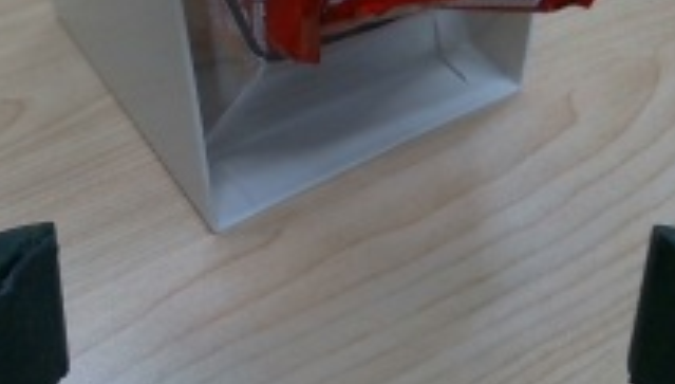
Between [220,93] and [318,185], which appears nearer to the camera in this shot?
[220,93]

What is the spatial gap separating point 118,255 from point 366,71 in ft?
0.390

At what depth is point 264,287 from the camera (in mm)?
203

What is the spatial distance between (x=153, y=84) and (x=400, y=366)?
0.357 ft

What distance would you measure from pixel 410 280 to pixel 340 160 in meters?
0.050

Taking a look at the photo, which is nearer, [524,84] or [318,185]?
[318,185]

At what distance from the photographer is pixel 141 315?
0.628 ft

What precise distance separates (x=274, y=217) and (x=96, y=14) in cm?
8.8

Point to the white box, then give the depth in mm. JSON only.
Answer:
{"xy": [134, 30], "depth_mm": 197}

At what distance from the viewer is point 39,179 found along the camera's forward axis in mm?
216

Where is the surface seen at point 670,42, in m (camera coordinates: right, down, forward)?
(0.142, -0.064, 0.309)

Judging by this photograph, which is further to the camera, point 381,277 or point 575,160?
point 575,160

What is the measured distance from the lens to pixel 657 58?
301 mm

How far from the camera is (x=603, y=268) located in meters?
0.226

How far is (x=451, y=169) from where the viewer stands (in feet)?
0.800

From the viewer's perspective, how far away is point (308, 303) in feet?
0.662

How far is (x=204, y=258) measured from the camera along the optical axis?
20.6cm

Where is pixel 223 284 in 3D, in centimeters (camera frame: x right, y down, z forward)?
(-3.4, 2.7, 20.2)
